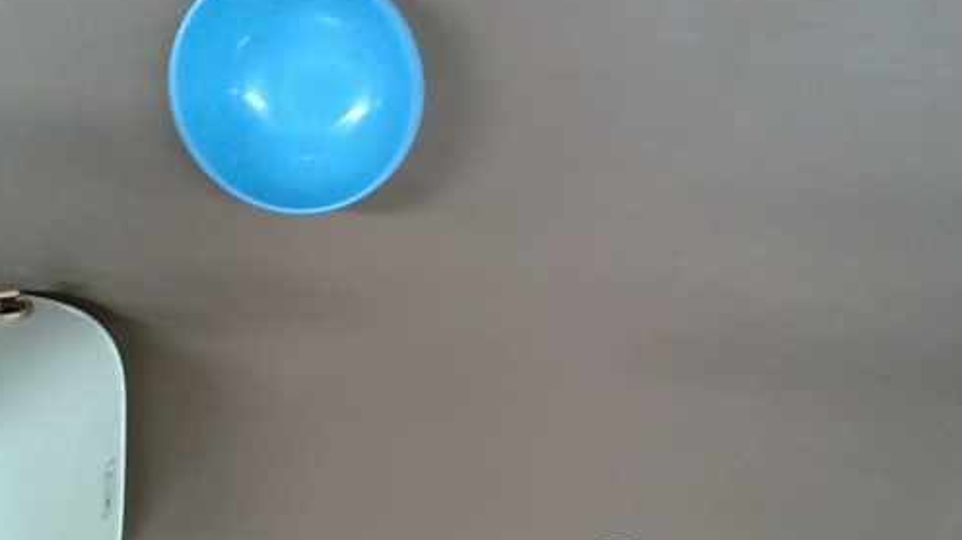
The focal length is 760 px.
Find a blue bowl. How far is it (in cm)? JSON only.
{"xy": [296, 70], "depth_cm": 44.6}
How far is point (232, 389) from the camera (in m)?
0.51
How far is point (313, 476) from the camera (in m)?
0.53
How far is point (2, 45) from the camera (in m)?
0.45
